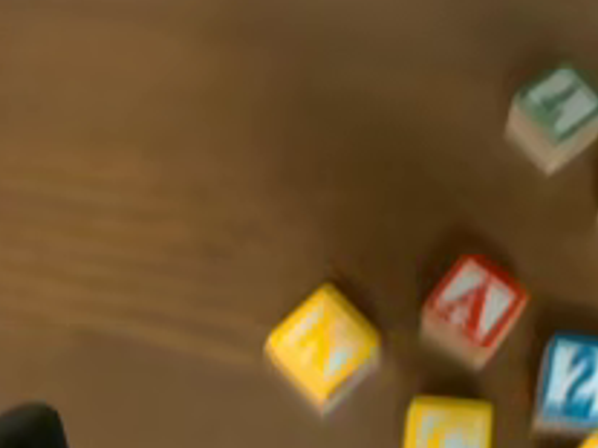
The distance between the lens and pixel 382,270 is 39.1 cm.
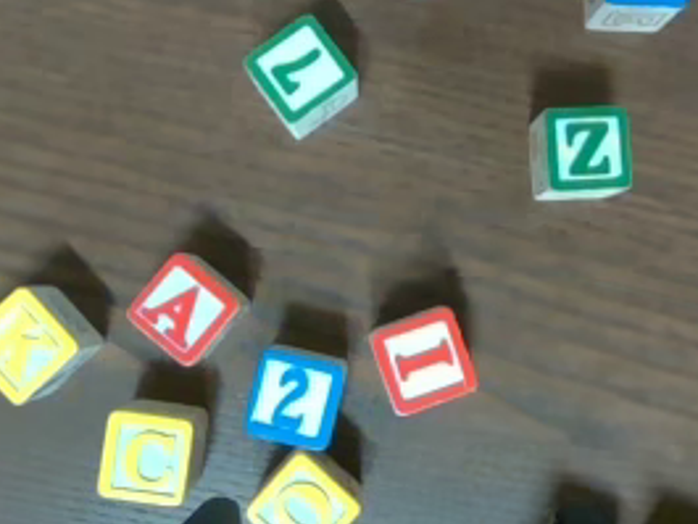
The distance between the lens and pixel 80,520 is 32.8 cm.
